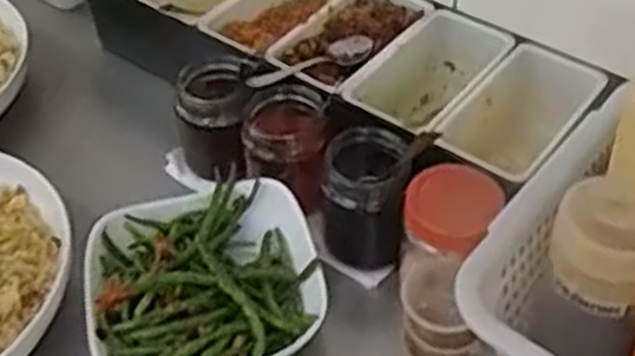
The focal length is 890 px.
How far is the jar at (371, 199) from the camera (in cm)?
62.4
